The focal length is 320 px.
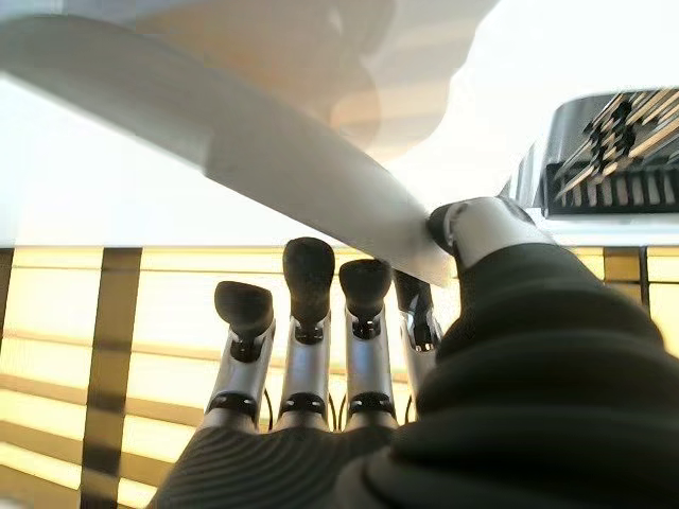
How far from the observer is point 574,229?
0.50 metres

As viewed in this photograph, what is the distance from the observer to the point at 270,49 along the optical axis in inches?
6.11

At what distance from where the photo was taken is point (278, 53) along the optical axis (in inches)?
6.20

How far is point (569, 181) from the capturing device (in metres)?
0.44

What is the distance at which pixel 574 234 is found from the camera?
519 mm

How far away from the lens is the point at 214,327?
767 millimetres

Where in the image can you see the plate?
(212, 118)
